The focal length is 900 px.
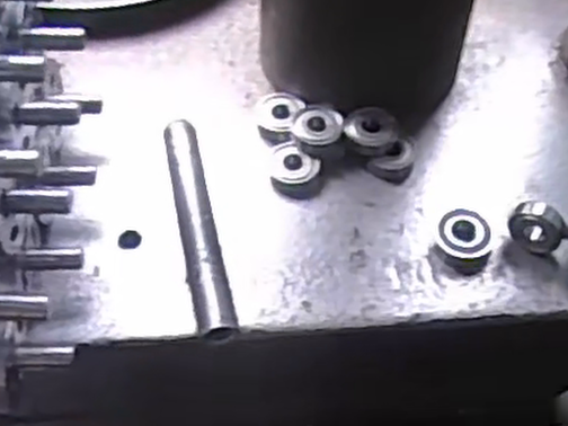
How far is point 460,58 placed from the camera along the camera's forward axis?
591mm

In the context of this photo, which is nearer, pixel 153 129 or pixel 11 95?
pixel 11 95

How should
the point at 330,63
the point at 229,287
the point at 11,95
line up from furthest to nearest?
the point at 330,63, the point at 229,287, the point at 11,95

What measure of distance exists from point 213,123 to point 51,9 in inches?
5.15

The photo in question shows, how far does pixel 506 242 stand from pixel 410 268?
0.06 m

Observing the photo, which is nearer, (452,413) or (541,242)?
(541,242)

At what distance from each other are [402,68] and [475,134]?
7.6cm

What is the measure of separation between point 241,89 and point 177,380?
1.168ft

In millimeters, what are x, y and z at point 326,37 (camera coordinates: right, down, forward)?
(24, -100, 512)

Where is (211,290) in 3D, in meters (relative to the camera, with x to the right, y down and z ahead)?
(-0.037, 0.040, 0.466)

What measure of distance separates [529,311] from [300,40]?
0.21 meters

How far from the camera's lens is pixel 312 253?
501 mm

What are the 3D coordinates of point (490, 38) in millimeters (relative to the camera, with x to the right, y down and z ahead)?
(141, -118, 607)

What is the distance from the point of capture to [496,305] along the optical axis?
0.48m

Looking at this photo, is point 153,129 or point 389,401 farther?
point 389,401

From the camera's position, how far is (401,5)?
470 millimetres

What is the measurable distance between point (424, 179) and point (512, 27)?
15.6 centimetres

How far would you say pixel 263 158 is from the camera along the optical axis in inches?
21.36

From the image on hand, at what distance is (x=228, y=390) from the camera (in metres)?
0.84

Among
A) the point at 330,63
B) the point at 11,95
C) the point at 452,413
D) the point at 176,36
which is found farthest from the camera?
the point at 452,413

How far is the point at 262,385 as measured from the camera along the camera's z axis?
840 mm

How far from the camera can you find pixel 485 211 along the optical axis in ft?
1.71

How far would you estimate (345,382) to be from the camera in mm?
833
